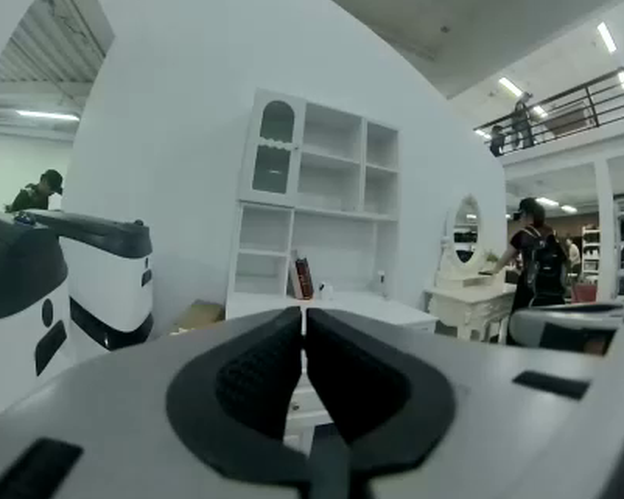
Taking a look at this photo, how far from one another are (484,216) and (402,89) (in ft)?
5.31

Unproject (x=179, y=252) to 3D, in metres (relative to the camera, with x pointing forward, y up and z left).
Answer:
(1.339, -0.046, 0.805)

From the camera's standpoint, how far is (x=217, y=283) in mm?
1430

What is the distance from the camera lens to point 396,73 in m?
1.73

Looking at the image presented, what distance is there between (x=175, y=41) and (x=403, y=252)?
2.43 meters

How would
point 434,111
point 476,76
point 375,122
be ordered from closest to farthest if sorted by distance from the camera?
1. point 375,122
2. point 434,111
3. point 476,76

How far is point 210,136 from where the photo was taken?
130.1 cm

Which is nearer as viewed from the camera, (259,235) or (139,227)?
(139,227)

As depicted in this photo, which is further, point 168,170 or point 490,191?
point 490,191

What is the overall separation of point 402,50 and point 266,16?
447.1cm

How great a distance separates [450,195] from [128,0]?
3349 mm

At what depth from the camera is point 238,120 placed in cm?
134.3

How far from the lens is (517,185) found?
13.576 feet

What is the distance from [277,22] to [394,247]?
2001 millimetres

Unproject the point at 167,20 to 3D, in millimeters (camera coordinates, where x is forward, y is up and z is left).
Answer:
(1045, 1666, 1120)

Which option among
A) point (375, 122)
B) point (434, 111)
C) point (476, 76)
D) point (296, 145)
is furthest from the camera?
point (476, 76)

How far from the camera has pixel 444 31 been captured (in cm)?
356.0

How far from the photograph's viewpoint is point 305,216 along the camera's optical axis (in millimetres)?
1575

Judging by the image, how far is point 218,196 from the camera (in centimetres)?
137.2

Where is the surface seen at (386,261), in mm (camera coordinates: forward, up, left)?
(1634, -97, -519)

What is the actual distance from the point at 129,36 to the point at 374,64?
6.811ft

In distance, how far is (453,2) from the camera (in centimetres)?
278.4

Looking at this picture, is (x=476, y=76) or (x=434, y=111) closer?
(x=434, y=111)
